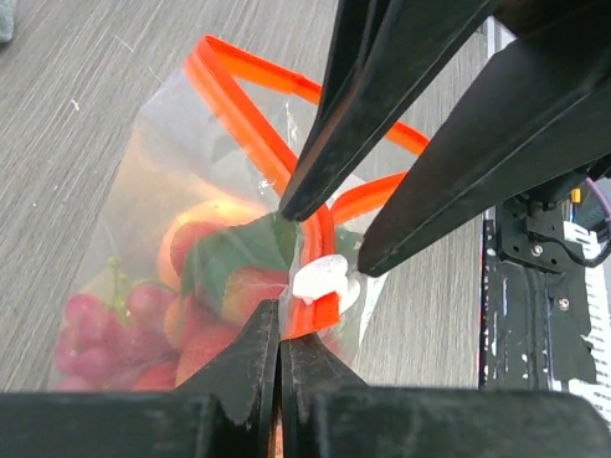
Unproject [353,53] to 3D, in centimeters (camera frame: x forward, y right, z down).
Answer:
(12.9, 1.2, -4.5)

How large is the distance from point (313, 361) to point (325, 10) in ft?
1.875

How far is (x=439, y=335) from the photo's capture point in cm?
40.5

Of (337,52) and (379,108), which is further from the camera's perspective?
(337,52)

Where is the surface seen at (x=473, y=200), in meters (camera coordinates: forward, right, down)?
(0.108, 0.037, -0.006)

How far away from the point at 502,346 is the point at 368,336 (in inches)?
4.82

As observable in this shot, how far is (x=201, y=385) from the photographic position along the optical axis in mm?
82

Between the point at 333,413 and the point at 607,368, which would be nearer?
the point at 333,413

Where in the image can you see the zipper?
(257, 68)

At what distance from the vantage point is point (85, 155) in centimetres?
40.1

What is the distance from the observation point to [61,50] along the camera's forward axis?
1.481 feet

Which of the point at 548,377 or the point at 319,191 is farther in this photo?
the point at 548,377

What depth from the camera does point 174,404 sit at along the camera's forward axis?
0.108ft

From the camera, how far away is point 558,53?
0.102 metres

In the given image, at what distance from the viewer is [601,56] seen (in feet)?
0.293

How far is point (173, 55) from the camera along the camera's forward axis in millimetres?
486

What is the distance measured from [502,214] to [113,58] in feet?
1.328

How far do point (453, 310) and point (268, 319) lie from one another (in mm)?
331
